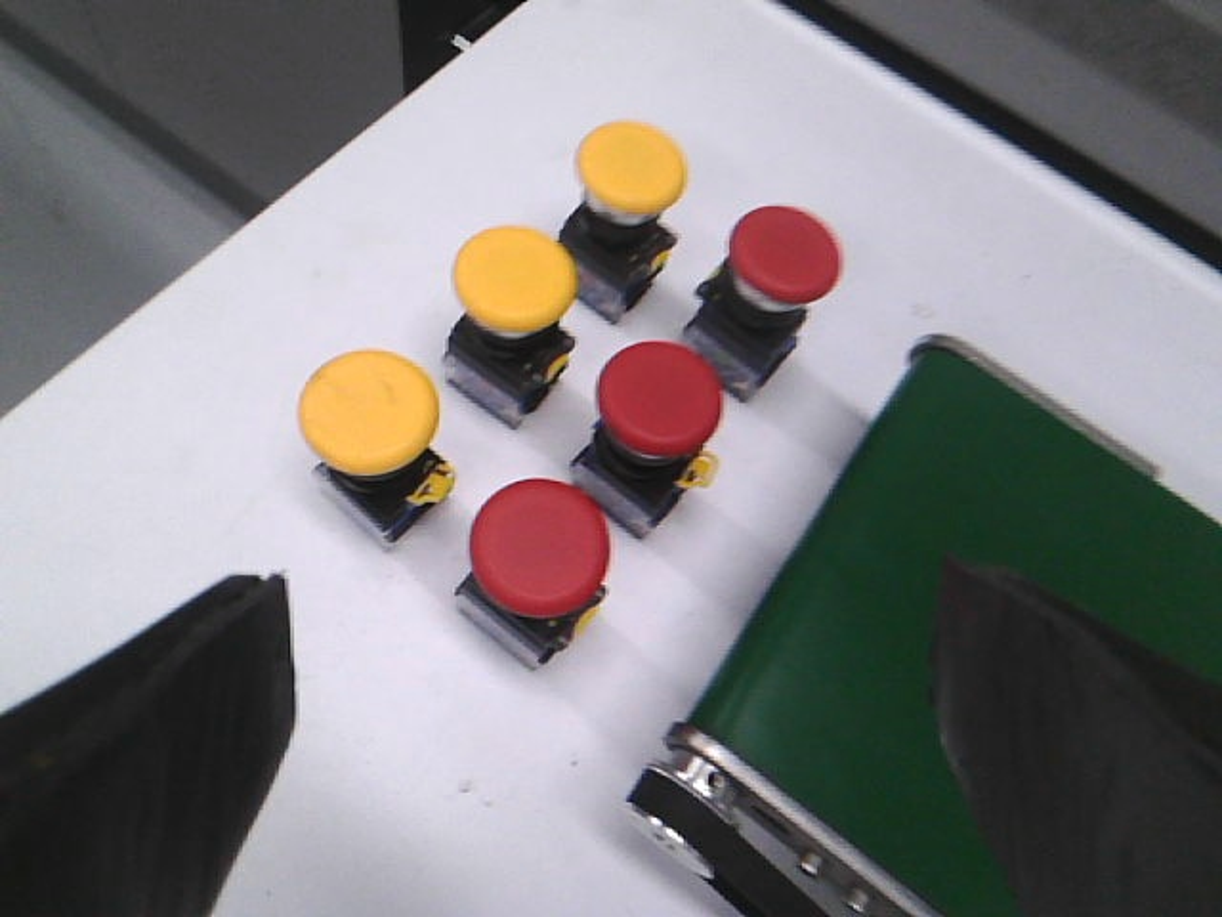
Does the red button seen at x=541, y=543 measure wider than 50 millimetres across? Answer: No
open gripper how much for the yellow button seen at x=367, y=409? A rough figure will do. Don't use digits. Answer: Thirty-seven millimetres
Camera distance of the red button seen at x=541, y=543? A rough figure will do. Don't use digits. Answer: Two hundred forty-nine millimetres
